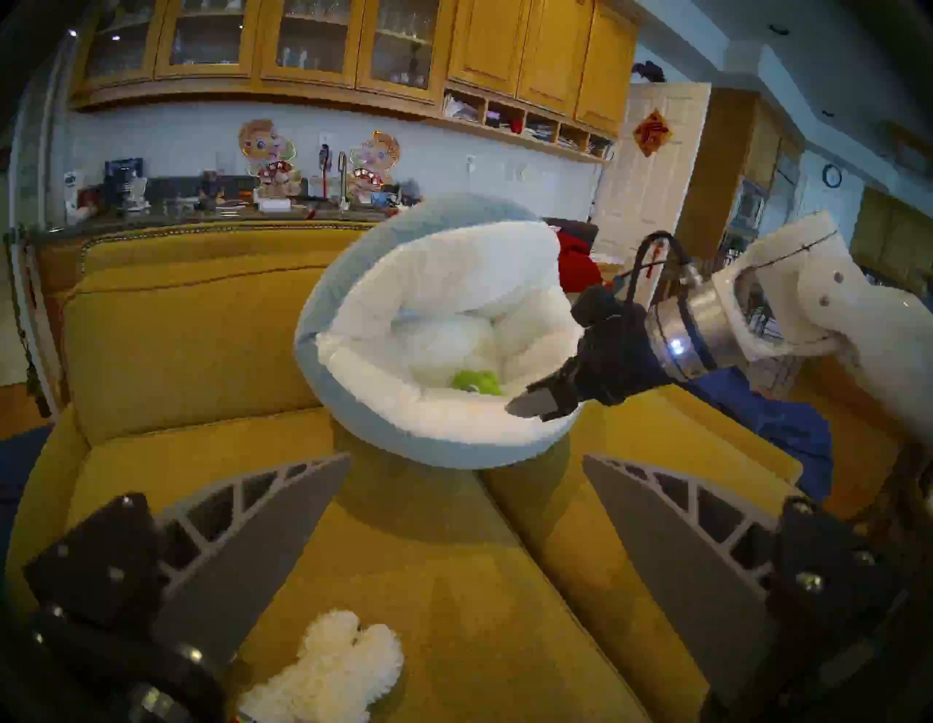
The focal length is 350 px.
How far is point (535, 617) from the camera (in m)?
0.353
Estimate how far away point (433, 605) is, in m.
0.340
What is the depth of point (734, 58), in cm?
205.4
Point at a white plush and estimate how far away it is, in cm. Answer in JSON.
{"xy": [471, 297], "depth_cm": 51.7}
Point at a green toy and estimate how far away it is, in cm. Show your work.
Position in the image: (481, 382)
Opposite edges: (453, 378), (498, 383)
Span in the image = √((498 - 453)² + (383 - 378)²) = 45 px
Physical span ≈ 7.3 cm
Distance from the camera = focal length × physical span / span in the image = 350 × 7.3 / 45 = 56.8 cm
